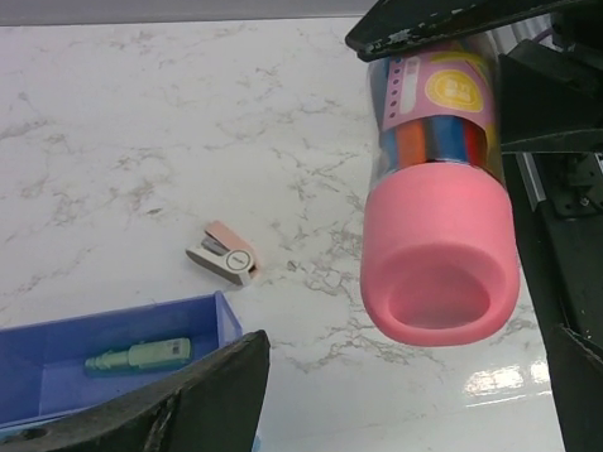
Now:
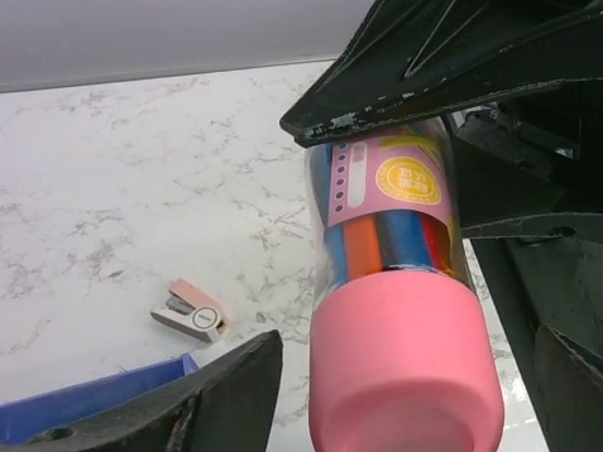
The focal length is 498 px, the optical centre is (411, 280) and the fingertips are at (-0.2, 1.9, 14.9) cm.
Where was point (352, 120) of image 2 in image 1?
[407, 36]
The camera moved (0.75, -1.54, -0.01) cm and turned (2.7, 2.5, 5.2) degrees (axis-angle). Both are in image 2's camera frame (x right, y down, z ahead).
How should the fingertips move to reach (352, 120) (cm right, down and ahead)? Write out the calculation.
Match in image 1: (407, 36)
Lens distortion: small
Corrected for the turn = (407, 36) rotated by (-2.7, -2.5, -5.2) degrees = (365, 66)
Disparity in y = 66 - 120 = -54 px
Pixels from centre = 66 - 280 = -214 px
Depth = (focal length · move down - pixels from centre · move ahead) / disparity = (498 · (-1.54) - (-214) · (-0.01)) / (-54) = (-766.92 - 2.14) / (-54) = -769.06 / (-54) = 14.2 cm
Right of the camera = (x - centre x) · depth / focal length = (352 - 411) · 14.2 / 498 = -1.7 cm
Down from the camera = (y - centre y) · depth / focal length = (120 - 280) · 14.2 / 498 = -4.6 cm
Offset = (right, down, depth) - fingertips = (-1.7, -4.6, 14.2) - (-0.2, 1.9, 14.9) = (-1.5, -6.5, -0.7) cm
Between the fingers? no
